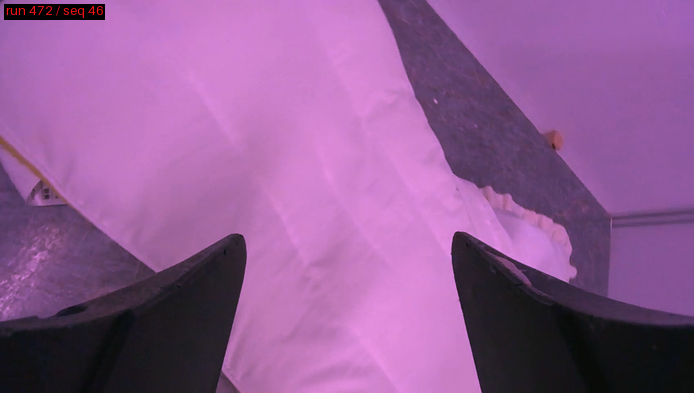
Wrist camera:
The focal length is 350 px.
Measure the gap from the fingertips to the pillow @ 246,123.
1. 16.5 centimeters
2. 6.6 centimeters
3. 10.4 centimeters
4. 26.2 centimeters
1. 16.5 centimeters
